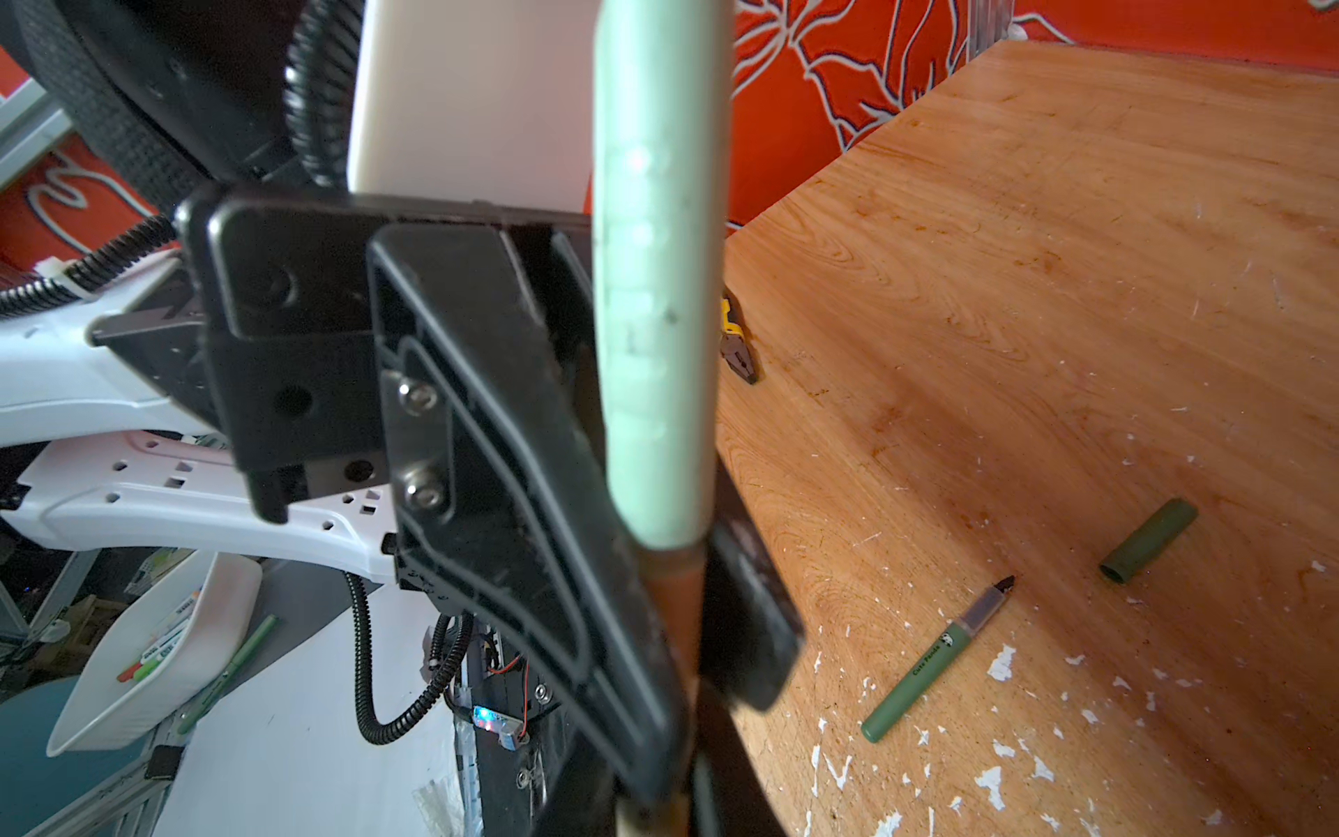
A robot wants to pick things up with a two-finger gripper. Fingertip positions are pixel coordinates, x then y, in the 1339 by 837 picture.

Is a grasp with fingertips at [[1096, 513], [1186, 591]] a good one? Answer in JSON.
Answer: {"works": true}

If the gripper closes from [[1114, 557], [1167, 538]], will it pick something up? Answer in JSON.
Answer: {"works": false, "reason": "too_narrow"}

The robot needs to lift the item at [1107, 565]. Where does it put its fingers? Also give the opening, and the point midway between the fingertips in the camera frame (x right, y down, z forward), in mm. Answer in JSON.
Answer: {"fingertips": [[1103, 517], [1193, 574]], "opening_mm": 41, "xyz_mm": [275, 73, 262]}

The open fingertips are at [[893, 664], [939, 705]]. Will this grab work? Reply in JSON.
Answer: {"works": true}

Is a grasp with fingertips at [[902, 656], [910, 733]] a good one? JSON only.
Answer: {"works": false, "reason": "slips"}

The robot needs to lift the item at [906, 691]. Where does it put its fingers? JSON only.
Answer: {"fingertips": [[914, 631], [969, 684]]}

